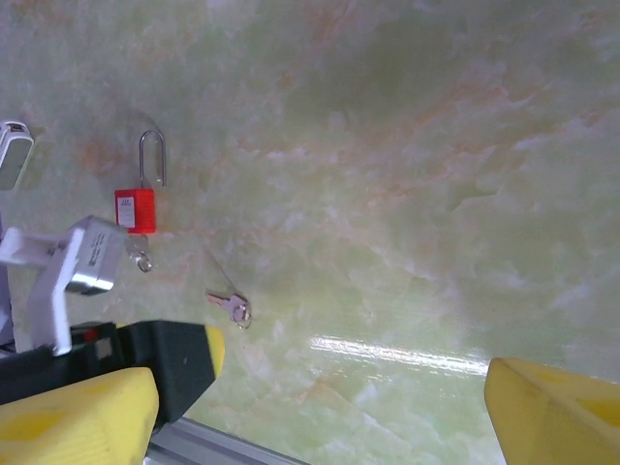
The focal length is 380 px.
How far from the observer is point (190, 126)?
1.147ft

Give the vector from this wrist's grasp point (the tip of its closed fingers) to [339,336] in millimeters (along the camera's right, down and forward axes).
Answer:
(19, 42, 195)

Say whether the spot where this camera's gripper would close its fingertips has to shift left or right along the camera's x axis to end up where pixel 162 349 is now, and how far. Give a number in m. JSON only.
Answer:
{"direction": "left", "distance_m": 0.087}

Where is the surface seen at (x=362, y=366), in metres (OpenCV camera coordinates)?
(0.037, 0.099, 0.279)

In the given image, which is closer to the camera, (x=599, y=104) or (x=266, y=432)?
(x=599, y=104)

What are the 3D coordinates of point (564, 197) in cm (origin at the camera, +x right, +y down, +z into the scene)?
(13.9, -2.0, 20.6)

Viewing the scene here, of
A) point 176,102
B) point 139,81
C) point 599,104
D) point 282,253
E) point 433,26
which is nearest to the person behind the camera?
point 599,104

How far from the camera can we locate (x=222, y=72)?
0.324m

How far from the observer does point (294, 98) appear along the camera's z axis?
28.9cm

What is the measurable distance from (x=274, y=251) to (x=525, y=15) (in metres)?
0.228

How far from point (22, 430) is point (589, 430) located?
0.327ft

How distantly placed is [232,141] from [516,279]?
9.45 inches

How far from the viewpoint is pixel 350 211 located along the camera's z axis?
27.3 centimetres

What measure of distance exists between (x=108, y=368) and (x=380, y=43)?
0.841ft

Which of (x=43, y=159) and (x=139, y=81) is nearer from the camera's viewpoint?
(x=139, y=81)

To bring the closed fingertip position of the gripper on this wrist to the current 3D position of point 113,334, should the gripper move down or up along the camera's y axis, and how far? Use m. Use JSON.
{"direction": "down", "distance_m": 0.021}

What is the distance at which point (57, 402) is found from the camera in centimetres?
7.3

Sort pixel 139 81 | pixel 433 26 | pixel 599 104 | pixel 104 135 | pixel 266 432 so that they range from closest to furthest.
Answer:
pixel 599 104 < pixel 433 26 < pixel 266 432 < pixel 139 81 < pixel 104 135

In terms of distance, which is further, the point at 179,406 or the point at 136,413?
the point at 179,406

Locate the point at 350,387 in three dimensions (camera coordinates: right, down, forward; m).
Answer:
(0.029, 0.117, 0.286)

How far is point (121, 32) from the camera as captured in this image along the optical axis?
0.390 meters

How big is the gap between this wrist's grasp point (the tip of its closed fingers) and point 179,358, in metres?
0.156

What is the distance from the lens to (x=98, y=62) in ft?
1.361

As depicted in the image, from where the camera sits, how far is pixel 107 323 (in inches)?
8.49

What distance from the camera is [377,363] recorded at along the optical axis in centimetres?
27.3

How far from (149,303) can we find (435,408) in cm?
30.3

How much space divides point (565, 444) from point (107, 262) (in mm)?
240
